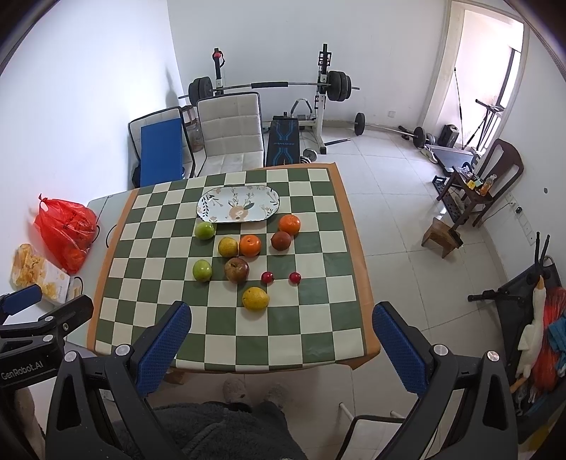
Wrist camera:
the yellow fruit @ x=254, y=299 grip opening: 66 mm
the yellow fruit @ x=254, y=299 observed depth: 500 mm
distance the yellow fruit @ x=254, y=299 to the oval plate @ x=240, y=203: 355 mm
